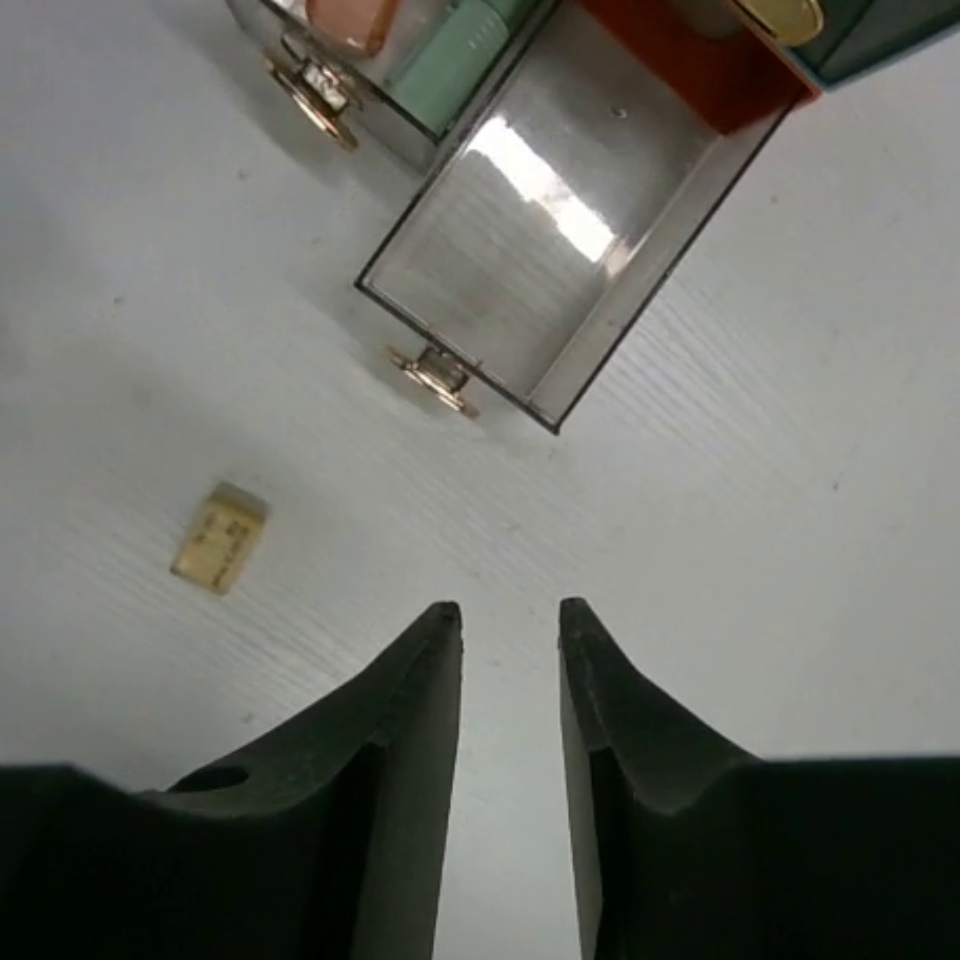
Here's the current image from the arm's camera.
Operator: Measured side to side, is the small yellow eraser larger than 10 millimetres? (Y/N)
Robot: Y
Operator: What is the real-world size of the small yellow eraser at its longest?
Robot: About 38 millimetres
